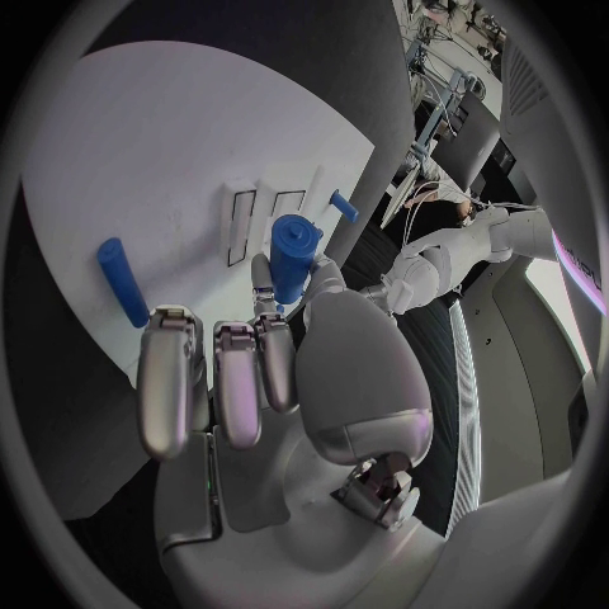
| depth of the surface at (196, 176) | 7.9cm |
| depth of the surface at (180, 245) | 9.9cm |
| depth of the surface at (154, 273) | 9.0cm |
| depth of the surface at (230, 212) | 10.6cm |
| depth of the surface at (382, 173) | 38.5cm |
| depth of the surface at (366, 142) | 21.0cm |
